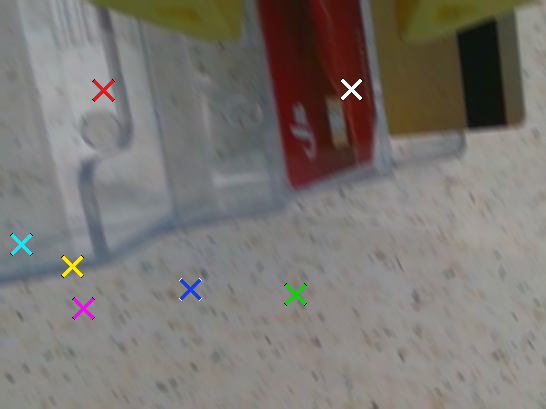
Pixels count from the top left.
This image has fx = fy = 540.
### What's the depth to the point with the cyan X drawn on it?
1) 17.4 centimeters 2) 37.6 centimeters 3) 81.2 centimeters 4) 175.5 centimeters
1)

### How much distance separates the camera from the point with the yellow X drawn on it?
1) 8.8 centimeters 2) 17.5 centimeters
2)

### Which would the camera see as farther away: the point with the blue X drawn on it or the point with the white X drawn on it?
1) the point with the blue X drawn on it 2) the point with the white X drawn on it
1)

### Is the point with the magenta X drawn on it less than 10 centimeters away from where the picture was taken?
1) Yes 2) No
2)

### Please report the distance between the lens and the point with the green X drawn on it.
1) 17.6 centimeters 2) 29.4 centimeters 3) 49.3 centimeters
1)

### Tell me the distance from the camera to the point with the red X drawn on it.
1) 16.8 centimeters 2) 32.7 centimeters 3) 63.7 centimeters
1)

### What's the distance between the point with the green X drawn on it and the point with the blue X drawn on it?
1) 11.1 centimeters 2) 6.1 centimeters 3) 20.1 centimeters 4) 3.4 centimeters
4)

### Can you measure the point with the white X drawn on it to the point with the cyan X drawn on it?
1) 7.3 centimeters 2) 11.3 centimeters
2)

